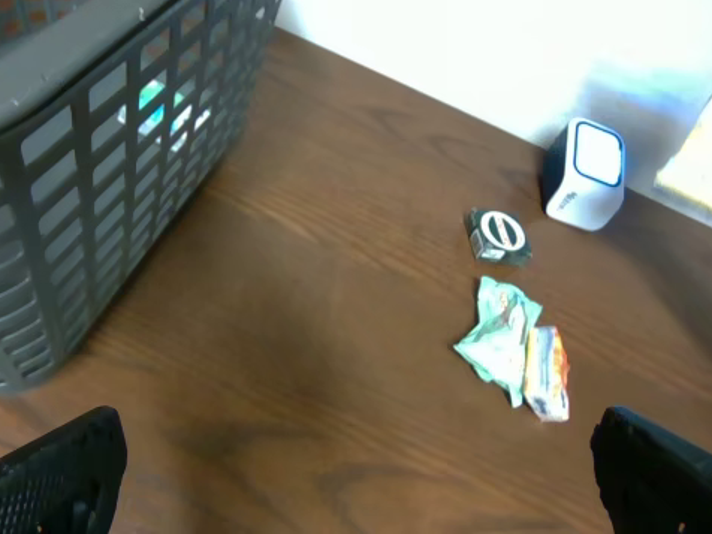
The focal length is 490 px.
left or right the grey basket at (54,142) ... left
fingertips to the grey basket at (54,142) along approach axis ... 0.116 m
